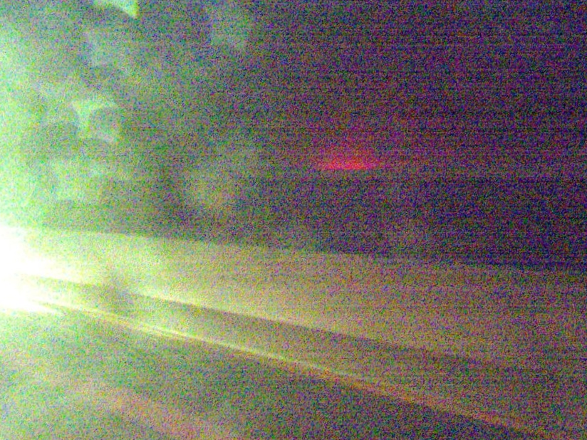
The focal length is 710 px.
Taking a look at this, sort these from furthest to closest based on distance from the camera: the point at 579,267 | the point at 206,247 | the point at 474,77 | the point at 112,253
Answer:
the point at 474,77 → the point at 112,253 → the point at 206,247 → the point at 579,267

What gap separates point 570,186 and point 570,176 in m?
0.18

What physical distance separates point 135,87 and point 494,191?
375 cm

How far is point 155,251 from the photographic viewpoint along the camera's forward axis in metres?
8.02

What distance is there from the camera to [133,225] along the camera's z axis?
9.34 metres

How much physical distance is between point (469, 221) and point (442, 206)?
571 mm

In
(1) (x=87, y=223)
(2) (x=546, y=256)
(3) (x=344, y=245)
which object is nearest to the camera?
(2) (x=546, y=256)

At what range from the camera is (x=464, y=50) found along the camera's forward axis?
40.0m

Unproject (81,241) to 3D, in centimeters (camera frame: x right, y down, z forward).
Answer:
(-251, 23, 944)

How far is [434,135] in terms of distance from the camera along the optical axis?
42534 mm

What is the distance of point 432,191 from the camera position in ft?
22.0

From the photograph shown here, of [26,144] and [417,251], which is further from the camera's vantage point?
[26,144]

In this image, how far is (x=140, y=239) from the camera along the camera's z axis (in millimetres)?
8308

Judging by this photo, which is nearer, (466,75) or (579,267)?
(579,267)

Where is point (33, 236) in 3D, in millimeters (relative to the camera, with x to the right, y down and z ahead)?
(-3394, 179, 10532)

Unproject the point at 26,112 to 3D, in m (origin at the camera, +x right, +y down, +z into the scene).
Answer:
(-26.91, -11.01, 80.22)

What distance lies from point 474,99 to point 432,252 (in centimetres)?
3735

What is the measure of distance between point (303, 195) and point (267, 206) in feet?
1.46

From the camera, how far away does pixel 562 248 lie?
14.9ft

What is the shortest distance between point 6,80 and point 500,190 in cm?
481

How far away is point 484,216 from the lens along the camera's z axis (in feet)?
19.4

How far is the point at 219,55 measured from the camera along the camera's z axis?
2.69m

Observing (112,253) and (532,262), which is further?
(112,253)
